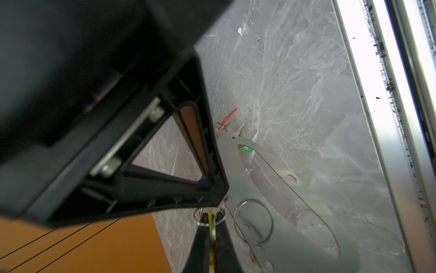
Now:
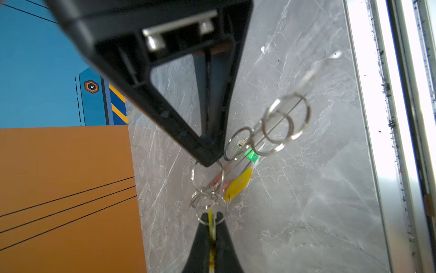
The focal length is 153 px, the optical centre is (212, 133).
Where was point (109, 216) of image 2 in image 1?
[124, 226]
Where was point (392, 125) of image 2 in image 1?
[390, 88]
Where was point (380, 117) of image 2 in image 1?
[376, 83]
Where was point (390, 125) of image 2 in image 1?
[388, 88]
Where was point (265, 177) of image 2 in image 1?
[264, 165]
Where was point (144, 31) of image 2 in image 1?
moved
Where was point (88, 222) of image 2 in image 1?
[105, 235]
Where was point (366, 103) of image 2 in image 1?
[359, 70]
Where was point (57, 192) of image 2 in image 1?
hidden
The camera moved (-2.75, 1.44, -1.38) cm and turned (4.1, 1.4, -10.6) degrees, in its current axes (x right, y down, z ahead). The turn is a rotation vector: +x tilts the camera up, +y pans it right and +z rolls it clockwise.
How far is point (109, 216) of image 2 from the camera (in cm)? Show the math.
In image 1: (124, 226)
Lens distortion: small, but non-square pixels can throw off triangulation
Estimated depth ~ 54.7 cm
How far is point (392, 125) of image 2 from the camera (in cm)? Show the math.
In image 1: (390, 88)
Lens distortion: small
Without the rotation = (390, 88) rotated by (-4.1, -1.4, 10.6) degrees = (384, 132)
Shift in x = 384 - 392 = -8 px, too small to triangulate
Estimated depth ~ 21.9 cm
